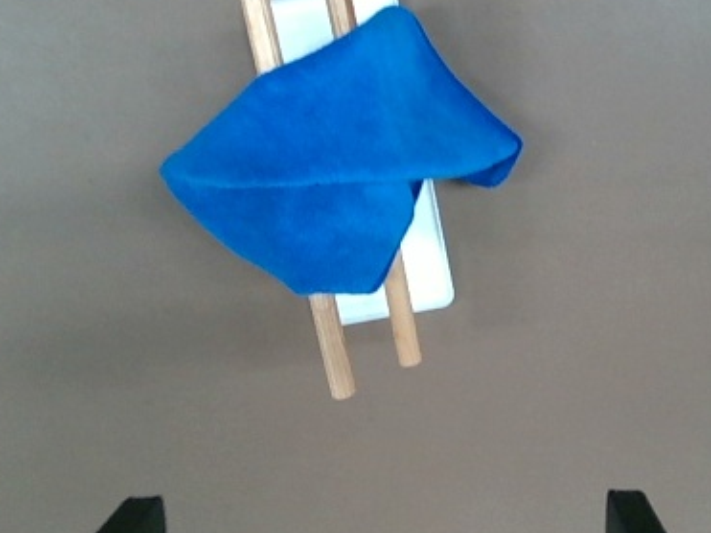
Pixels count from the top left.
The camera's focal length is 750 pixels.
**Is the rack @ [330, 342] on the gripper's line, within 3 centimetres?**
nope

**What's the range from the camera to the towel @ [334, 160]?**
40.5 centimetres

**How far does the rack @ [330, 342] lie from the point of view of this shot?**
43.6 centimetres

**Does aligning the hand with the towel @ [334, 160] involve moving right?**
nope

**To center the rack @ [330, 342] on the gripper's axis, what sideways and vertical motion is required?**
5.3 centimetres left, 3.0 centimetres down

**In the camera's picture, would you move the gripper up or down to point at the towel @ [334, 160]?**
up

